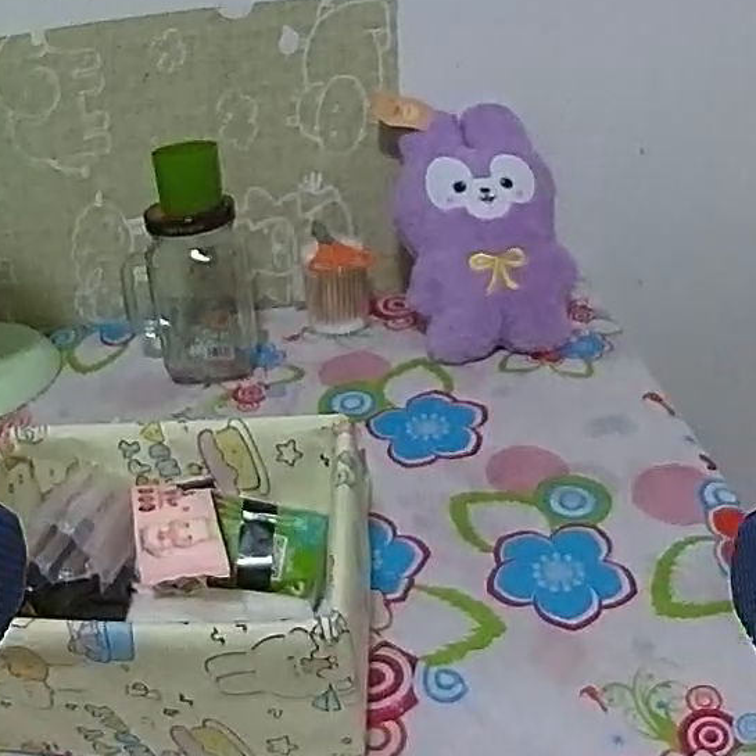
Keeping the camera still, which direction would the pale yellow fabric box at (210, 694) have to move to be centred left-to-right in the image? Answer left or right. Answer: right
Is the purple plush rabbit narrow enough relative to a 17 cm gripper opening? Answer: yes
With the purple plush rabbit as the goal, is the required motion of the pale yellow fabric box at (210, 694) to the left or to the right in the image? Answer: right
